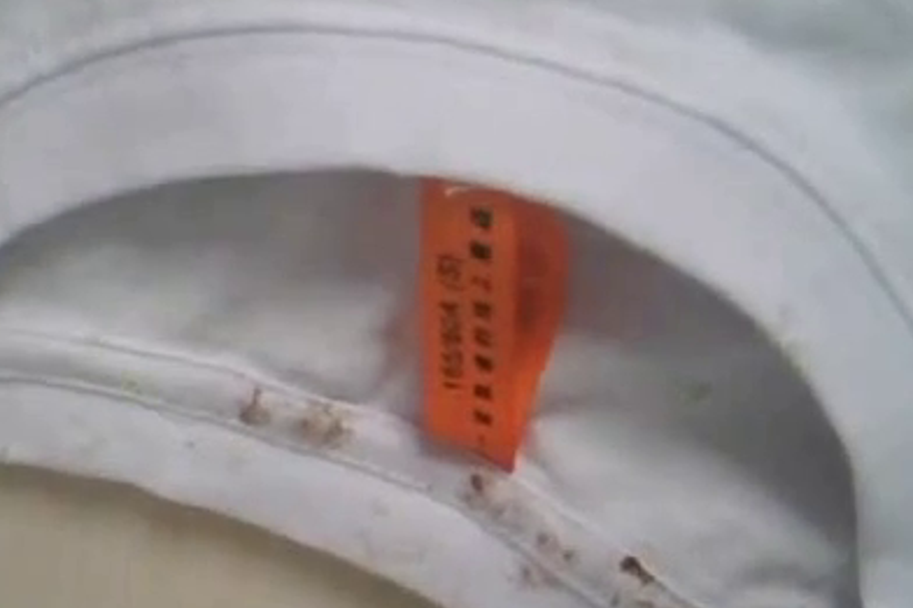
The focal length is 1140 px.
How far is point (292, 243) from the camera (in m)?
0.178
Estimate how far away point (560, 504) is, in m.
0.190
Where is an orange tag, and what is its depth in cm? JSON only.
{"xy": [492, 320], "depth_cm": 16.5}
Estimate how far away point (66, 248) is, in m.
0.185
